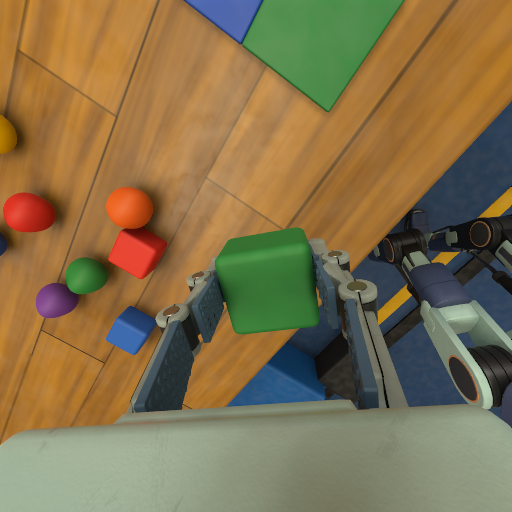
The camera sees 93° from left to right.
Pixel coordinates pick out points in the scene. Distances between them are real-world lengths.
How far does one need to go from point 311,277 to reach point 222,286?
0.056 metres

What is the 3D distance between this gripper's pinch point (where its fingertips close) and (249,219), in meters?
0.205

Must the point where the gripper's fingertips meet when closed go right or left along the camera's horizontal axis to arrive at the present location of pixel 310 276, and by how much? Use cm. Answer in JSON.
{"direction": "right", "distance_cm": 2.4}

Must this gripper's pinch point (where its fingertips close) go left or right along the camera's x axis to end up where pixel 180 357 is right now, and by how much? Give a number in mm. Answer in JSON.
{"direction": "left", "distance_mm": 42}

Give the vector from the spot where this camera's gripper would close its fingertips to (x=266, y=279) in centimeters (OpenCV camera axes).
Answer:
(-0.2, 0.3, -2.3)

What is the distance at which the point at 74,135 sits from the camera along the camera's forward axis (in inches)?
13.44

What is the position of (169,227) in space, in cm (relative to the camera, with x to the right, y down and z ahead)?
(-13.6, -4.5, 37.9)

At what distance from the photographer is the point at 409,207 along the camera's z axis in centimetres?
33.8

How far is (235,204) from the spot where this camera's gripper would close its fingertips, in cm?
21.0

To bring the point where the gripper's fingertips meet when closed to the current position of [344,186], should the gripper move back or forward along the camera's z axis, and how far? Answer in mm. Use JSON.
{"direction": "forward", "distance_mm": 164}

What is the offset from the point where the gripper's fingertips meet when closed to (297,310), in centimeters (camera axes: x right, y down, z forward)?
(1.8, 2.3, -1.7)

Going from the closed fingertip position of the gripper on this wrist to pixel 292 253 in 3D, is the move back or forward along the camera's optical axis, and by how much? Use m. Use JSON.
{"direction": "back", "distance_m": 0.031}

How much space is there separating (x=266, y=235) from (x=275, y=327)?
0.062 meters

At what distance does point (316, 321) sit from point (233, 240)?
0.260 feet

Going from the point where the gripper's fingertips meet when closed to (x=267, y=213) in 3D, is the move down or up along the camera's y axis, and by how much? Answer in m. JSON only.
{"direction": "up", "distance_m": 0.075}

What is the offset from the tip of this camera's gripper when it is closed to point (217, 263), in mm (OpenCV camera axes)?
(-32, -7, -23)

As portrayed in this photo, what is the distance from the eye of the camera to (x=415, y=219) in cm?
112.0

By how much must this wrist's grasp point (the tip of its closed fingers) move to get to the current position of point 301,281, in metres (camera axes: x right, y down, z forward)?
(0.019, 0.004, -0.025)

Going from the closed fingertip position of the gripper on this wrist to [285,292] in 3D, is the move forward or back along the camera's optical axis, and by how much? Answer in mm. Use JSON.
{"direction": "back", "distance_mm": 21}

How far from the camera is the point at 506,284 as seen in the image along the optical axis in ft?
2.261
